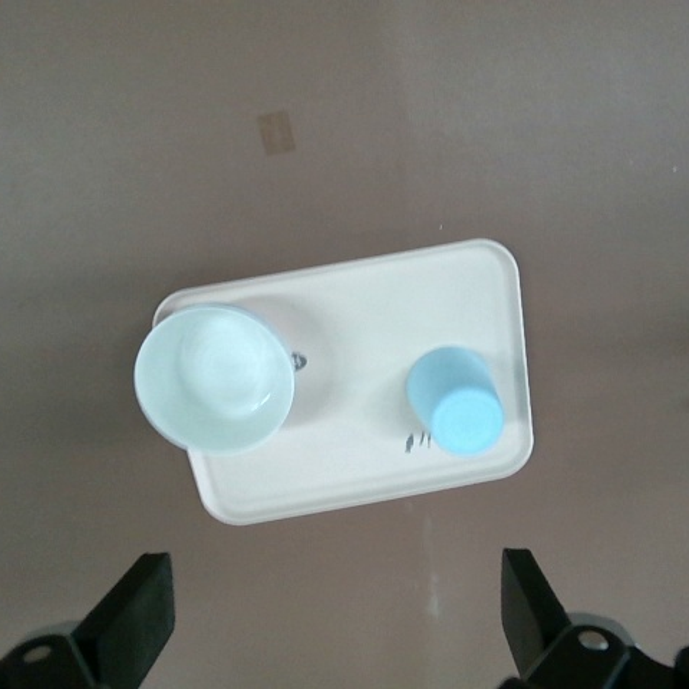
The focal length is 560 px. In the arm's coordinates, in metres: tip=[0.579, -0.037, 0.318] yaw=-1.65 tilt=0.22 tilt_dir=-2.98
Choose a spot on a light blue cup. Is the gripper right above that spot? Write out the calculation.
Light blue cup: pixel (451, 394)
Where the gripper would land: (341, 311)
Gap right in the picture ≈ 0.080 m
Gap up in the picture ≈ -0.046 m
Picture right, in the arm's axes = (cos(yaw), sin(yaw)) = (cos(-1.65), sin(-1.65)) = (-0.079, -0.997)
Picture up, in the arm's axes = (-sin(yaw), cos(yaw)) = (0.997, -0.079)
Move = gap right × picture right + gap up × picture up = 0.080 × (-0.079, -0.997) + (-0.046) × (0.997, -0.079) = (-0.052, -0.076) m
New position = tip + move = (0.579, -0.037) + (-0.052, -0.076) = (0.527, -0.113) m
Length of the move = √((-0.052)² + (-0.076)²) = 0.092 m
Lined up (within 0.02 m)? 0.092 ≥ 0.02, so no
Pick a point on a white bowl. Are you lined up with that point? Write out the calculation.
White bowl: pixel (213, 366)
Where the gripper would land: (341, 311)
Gap right in the picture ≈ -0.107 m
Gap up in the picture ≈ -0.039 m
Picture right, in the arm's axes = (cos(yaw), sin(yaw)) = (cos(-1.65), sin(-1.65)) = (-0.079, -0.997)
Picture up, in the arm's axes = (-sin(yaw), cos(yaw)) = (0.997, -0.079)
Move = gap right × picture right + gap up × picture up = -0.107 × (-0.079, -0.997) + (-0.039) × (0.997, -0.079) = (-0.030, 0.110) m
New position = tip + move = (0.579, -0.037) + (-0.030, 0.110) = (0.549, 0.073) m
Length of the move = √((-0.030)² + 0.110²) = 0.114 m
Lined up (within 0.02 m)? 0.114 ≥ 0.02, so no
